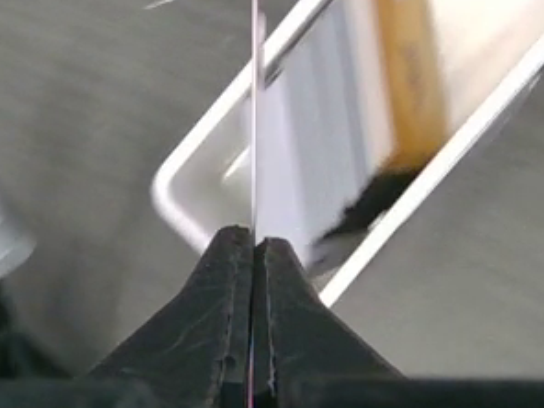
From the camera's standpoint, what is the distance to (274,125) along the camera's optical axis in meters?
0.353

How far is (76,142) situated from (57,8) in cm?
7.7

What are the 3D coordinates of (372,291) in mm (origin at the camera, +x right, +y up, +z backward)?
(50, -43, -401)

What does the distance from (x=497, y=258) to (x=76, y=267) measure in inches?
8.92

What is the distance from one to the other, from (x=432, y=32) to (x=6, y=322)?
23.8 centimetres

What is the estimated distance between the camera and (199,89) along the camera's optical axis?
422 millimetres

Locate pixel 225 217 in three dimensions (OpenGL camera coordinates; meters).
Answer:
(-0.022, -0.006, -0.371)

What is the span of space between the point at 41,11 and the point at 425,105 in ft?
0.748

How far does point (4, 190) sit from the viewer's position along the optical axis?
0.457 metres

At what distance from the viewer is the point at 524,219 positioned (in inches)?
14.93

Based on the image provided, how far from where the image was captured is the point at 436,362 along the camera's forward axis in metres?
0.393

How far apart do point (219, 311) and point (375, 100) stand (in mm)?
251

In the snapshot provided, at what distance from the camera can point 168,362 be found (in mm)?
85

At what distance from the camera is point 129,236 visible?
43.7 cm

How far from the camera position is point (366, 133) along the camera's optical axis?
1.122 feet

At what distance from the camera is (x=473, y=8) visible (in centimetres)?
38.0

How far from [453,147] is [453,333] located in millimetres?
105

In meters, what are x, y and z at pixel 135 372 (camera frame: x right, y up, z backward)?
(-0.014, -0.017, -0.081)
